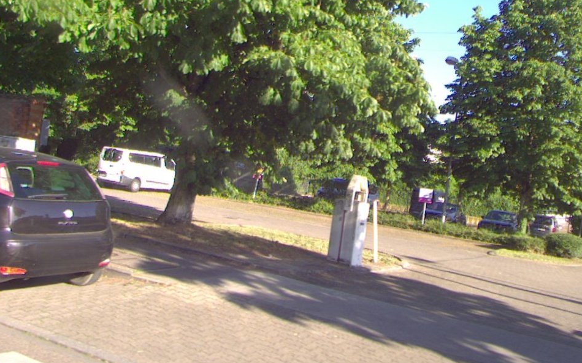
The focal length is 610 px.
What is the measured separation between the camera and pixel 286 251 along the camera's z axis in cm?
1104

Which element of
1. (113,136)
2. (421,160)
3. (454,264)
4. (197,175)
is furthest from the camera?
(113,136)

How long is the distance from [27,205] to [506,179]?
26287mm

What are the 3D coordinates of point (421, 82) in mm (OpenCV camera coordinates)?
(2481, -1797, 11385)

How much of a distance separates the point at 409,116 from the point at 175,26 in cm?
449

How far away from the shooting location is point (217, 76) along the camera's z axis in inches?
450

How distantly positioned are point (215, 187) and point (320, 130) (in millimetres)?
2673

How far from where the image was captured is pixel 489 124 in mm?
25020

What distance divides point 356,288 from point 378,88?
3435 mm

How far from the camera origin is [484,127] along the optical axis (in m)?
25.2

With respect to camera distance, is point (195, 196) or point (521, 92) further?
point (521, 92)

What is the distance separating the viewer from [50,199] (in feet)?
20.8

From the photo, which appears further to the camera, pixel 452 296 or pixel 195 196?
pixel 195 196

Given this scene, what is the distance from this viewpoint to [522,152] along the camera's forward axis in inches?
980

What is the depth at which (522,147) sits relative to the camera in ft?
82.0

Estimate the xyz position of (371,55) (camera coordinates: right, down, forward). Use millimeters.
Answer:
(1526, -2279, 11320)

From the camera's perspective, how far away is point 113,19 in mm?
7825

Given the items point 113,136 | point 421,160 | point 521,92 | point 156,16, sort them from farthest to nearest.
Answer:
1. point 113,136
2. point 421,160
3. point 521,92
4. point 156,16

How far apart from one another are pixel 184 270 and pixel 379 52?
5.63 meters

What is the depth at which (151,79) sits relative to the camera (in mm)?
14488

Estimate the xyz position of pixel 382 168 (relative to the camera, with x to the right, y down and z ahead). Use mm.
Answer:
(4632, -658, 30252)

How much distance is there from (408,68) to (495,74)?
56.2ft
